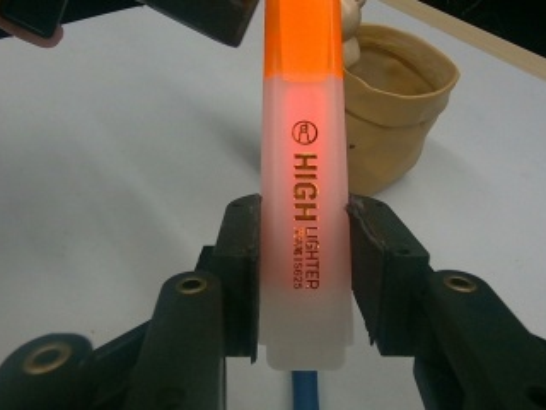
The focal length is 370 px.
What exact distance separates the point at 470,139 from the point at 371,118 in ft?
0.452

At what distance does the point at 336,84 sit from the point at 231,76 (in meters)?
0.242

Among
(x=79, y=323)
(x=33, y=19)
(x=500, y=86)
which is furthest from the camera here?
(x=500, y=86)

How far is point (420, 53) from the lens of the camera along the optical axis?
217 millimetres

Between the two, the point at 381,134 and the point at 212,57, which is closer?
the point at 381,134

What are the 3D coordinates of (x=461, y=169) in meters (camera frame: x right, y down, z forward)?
(0.132, -0.025, 0.259)

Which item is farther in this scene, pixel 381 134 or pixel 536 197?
pixel 536 197

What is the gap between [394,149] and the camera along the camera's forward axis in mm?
205

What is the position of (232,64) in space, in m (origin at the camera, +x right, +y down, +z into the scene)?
(-0.035, -0.123, 0.324)

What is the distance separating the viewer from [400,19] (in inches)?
16.13

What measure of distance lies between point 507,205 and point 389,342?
0.213m

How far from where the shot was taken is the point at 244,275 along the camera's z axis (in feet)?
0.219

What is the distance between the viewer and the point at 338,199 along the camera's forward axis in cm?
8.6

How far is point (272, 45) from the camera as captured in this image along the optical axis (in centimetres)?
8.9

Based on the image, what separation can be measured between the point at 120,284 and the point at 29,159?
115 mm

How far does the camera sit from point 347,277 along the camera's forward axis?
0.278 feet

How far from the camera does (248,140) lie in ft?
0.860

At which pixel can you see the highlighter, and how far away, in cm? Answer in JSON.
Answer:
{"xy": [304, 171], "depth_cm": 8.4}
